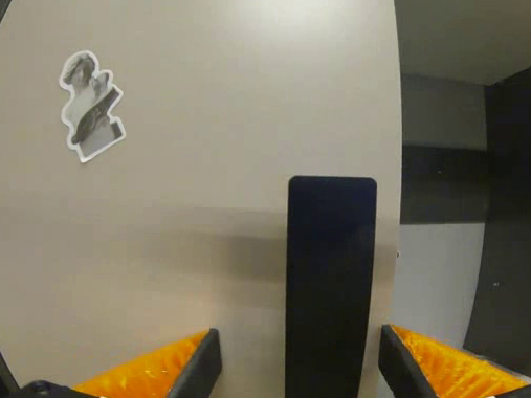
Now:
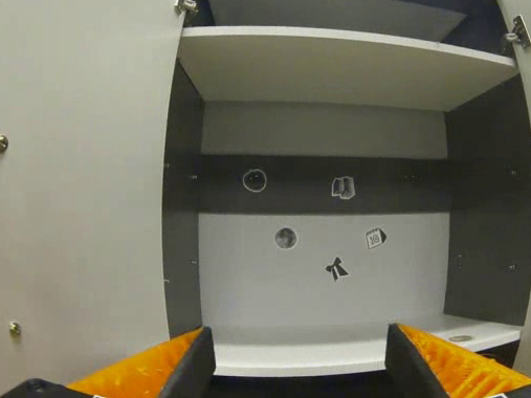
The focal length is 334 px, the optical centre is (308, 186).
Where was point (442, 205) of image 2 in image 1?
[475, 213]
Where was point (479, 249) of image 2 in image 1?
[521, 280]
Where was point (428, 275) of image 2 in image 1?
[449, 304]
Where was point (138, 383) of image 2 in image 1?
on the gripper
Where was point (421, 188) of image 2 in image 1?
[450, 189]
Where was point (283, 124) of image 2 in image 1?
hidden
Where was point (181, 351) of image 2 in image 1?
on the gripper
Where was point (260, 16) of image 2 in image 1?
out of view
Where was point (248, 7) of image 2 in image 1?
out of view
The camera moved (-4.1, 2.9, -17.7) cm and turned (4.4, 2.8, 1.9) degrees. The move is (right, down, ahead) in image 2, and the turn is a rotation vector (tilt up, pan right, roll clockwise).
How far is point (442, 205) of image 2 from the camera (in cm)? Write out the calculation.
In image 1: (475, 213)
Lens distortion: too large to triangulate
Depth by eye ≈ 63.7 cm
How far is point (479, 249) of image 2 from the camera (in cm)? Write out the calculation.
In image 1: (521, 280)
Lens distortion: too large to triangulate
Depth by eye ≈ 53.5 cm
